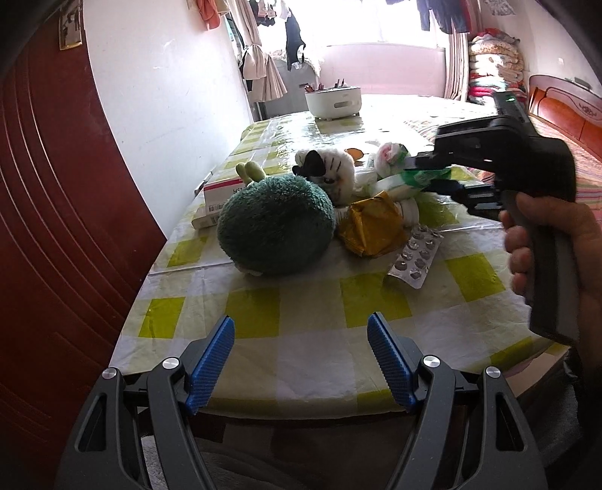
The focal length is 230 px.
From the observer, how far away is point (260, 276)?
23.6 cm

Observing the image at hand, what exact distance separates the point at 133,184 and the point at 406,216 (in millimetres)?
402

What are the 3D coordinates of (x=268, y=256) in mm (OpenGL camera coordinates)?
(-27, 0, -192)

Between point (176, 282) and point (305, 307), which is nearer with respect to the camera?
point (305, 307)

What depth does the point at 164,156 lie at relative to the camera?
57.9 cm

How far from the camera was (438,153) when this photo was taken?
16.5cm

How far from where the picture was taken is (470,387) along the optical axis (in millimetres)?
58

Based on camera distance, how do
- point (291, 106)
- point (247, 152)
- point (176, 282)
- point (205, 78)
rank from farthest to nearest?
1. point (291, 106)
2. point (205, 78)
3. point (247, 152)
4. point (176, 282)

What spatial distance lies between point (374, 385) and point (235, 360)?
0.110 metres

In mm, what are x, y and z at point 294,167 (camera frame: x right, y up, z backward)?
(-7, 105, -260)

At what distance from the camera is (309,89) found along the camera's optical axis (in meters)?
0.695

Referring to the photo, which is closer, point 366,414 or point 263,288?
point 366,414

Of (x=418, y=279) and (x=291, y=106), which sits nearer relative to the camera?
(x=418, y=279)

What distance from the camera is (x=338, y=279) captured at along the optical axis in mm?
215

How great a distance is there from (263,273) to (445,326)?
0.591 ft

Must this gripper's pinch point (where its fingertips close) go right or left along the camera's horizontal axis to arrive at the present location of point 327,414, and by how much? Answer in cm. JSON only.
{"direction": "right", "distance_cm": 1.9}

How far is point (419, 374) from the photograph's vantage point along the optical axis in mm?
69

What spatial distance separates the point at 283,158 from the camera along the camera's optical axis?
494mm

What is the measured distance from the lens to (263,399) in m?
0.143

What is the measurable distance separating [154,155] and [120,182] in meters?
0.348

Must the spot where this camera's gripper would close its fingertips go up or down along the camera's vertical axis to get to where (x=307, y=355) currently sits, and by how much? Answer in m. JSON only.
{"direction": "down", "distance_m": 0.040}

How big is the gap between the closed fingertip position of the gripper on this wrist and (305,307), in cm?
6.9

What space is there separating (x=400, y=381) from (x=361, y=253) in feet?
0.483

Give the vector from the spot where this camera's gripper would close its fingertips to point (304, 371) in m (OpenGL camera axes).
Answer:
(0.003, -0.050, -0.025)

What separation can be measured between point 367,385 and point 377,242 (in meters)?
0.130

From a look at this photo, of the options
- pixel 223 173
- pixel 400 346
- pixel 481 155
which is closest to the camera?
pixel 400 346

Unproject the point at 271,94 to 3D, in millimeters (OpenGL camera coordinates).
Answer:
(-232, 1297, -1523)
